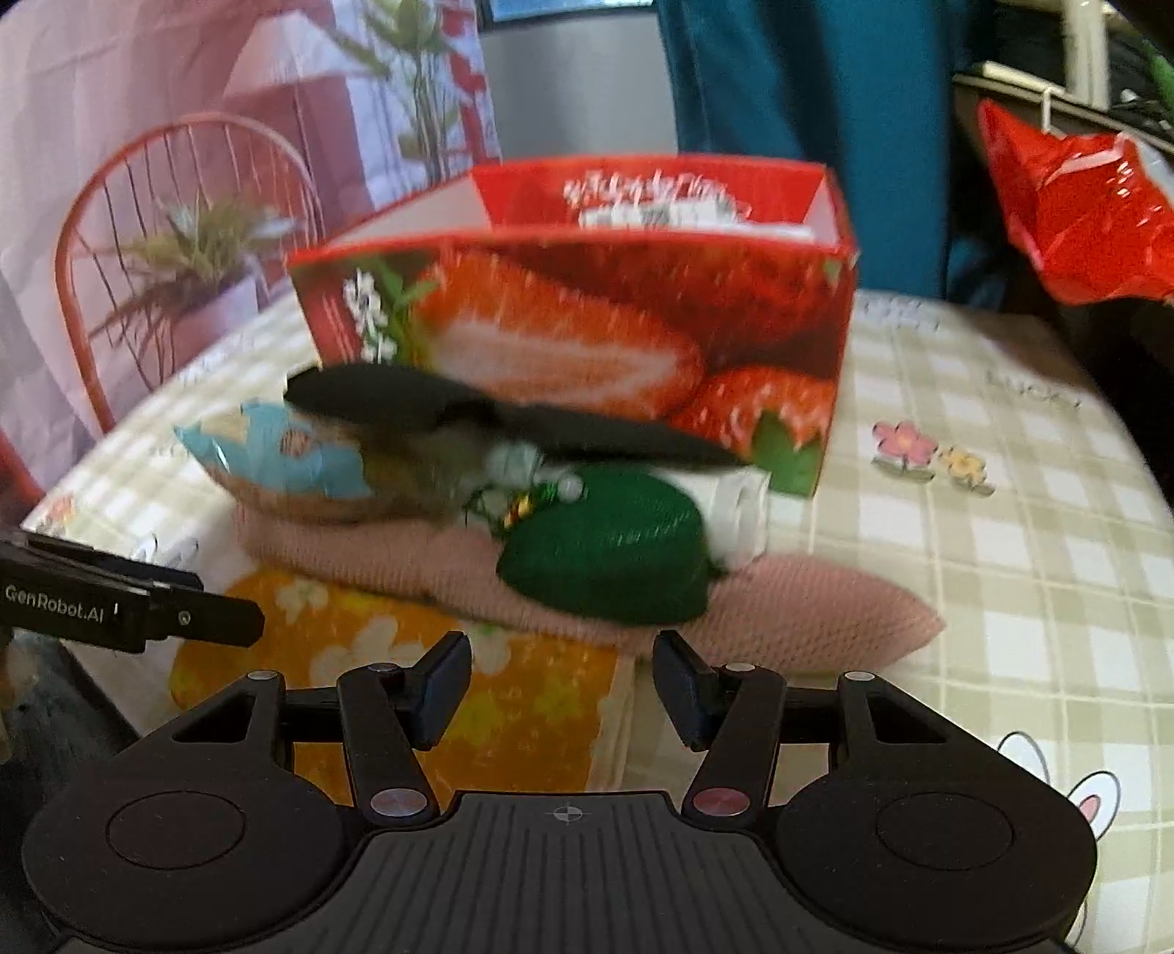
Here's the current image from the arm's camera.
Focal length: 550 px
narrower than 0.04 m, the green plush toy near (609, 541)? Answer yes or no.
no

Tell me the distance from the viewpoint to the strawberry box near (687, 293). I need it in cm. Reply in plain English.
The distance between the lens and the strawberry box near (687, 293) is 20.2 cm.

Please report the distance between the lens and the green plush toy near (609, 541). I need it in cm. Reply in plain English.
From the viewpoint of this photo, the green plush toy near (609, 541) is 16.3 cm away.

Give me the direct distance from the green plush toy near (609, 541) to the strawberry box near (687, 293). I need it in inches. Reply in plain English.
Taking depth into account, the green plush toy near (609, 541) and the strawberry box near (687, 293) are 4.3 in apart.

